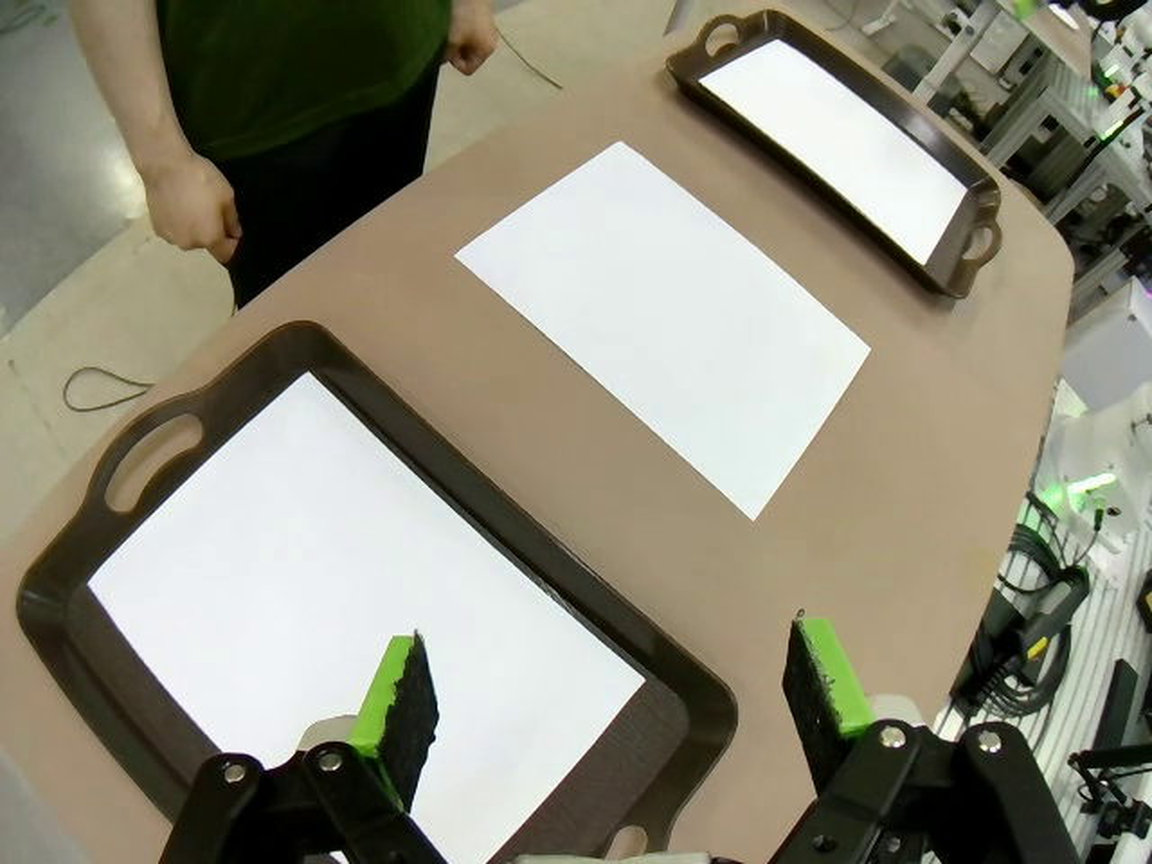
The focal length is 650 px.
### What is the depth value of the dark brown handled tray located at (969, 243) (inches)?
24.9 inches

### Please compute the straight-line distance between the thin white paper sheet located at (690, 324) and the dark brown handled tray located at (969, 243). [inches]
16.2 inches

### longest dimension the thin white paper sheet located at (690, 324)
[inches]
11.6 inches

